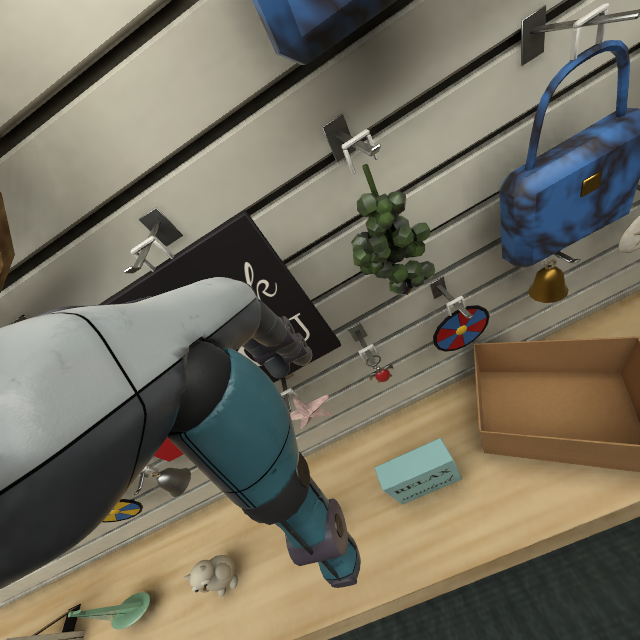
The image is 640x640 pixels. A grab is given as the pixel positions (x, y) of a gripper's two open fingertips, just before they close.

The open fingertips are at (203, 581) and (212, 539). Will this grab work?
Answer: No

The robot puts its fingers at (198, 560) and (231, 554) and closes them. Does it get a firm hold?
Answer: No

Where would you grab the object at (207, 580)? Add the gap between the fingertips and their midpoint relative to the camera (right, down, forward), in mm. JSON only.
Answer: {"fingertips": [[199, 599], [209, 554]], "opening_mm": 69, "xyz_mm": [-235, 522, 587]}

